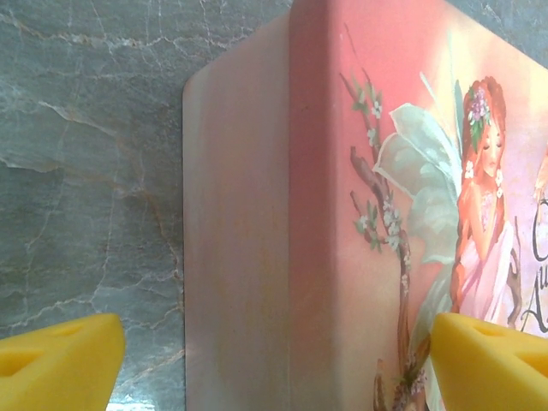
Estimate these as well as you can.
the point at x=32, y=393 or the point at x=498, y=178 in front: the point at x=32, y=393
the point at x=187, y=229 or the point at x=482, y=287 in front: the point at x=482, y=287
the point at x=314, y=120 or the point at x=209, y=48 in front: the point at x=314, y=120
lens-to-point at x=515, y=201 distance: 12.0 cm
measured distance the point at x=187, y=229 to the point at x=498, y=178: 11.1 cm
